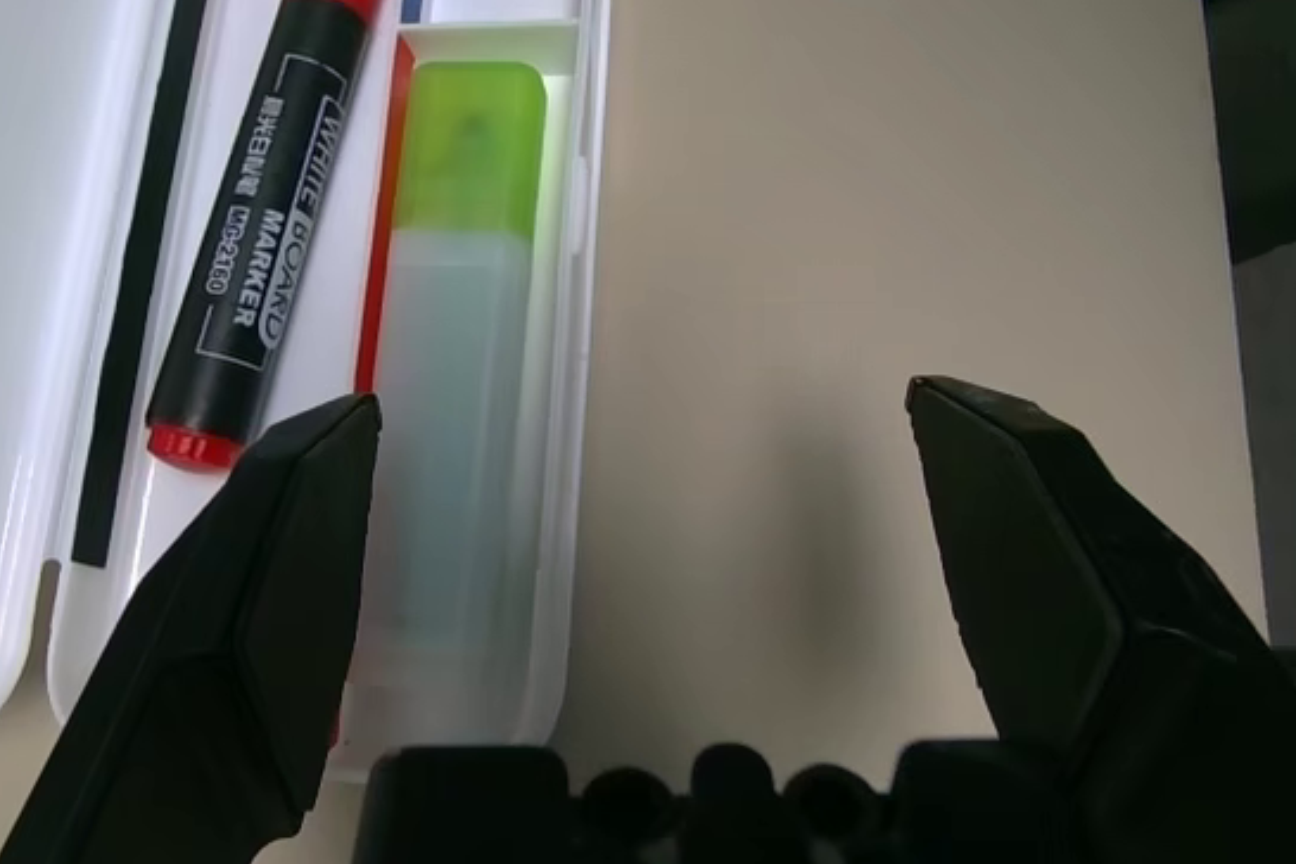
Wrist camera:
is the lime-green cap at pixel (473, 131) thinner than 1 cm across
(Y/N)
N
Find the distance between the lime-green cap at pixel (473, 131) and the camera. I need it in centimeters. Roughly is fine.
around 17 cm
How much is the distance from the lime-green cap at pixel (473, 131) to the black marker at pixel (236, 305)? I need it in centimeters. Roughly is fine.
around 5 cm
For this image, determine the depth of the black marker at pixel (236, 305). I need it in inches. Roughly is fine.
around 7 in
